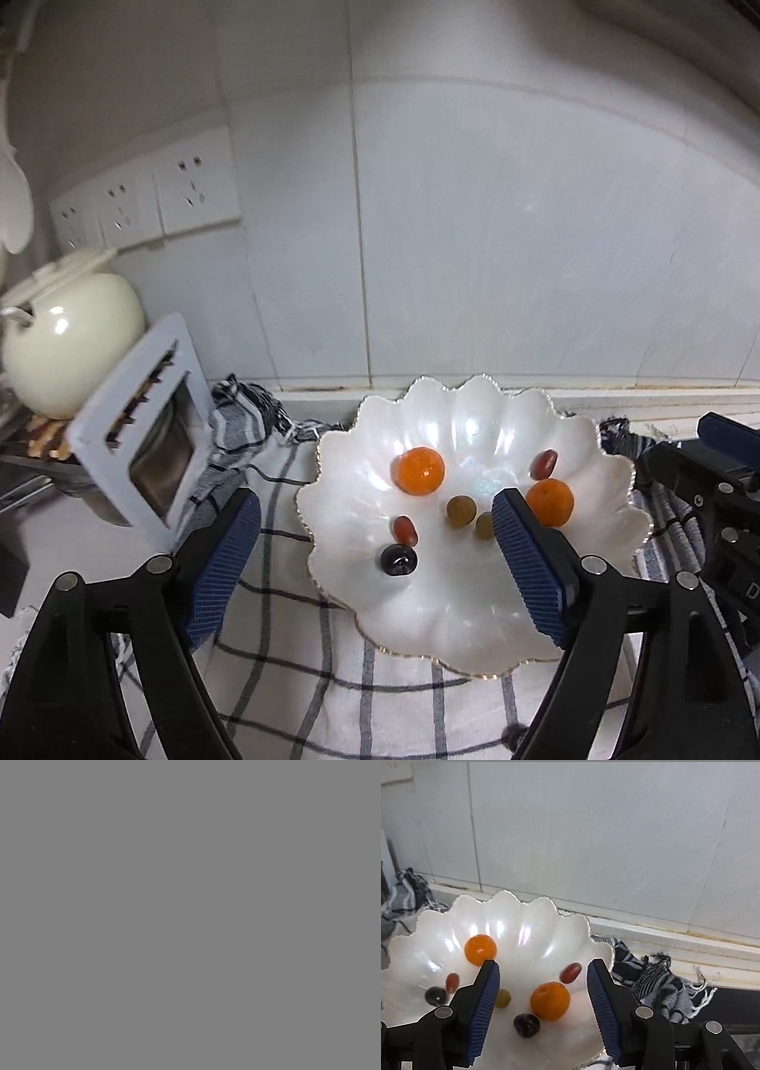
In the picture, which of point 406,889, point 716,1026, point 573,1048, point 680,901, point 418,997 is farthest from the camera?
point 406,889

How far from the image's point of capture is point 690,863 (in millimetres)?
289

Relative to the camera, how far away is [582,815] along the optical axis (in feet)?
0.927

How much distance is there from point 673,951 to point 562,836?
245mm

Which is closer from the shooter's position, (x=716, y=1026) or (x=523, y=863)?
(x=716, y=1026)

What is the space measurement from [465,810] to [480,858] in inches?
3.14

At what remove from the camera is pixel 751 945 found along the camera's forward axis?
0.345 metres

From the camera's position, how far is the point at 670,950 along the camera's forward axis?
1.207 ft

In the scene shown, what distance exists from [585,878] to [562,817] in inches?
3.60

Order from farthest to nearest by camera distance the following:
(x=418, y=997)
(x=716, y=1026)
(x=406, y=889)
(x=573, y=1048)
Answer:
(x=406, y=889)
(x=418, y=997)
(x=573, y=1048)
(x=716, y=1026)

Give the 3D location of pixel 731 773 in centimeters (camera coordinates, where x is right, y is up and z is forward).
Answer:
(19.3, 15.7, 20.4)

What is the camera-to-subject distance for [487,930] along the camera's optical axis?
0.345m

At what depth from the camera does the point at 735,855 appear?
0.266 metres

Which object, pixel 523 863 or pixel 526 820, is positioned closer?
pixel 526 820

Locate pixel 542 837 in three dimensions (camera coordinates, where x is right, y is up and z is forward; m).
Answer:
(-0.035, 0.103, 0.313)

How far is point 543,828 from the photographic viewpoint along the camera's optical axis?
304 mm

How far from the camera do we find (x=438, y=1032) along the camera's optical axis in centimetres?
6.2

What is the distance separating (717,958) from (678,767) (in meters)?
0.300

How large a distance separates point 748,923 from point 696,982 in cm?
12.8

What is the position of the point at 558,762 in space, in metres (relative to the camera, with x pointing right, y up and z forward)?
(-0.009, 0.177, 0.244)

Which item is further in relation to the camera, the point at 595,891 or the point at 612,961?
the point at 595,891

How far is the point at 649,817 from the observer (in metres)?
0.266

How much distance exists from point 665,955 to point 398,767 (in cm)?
52.0
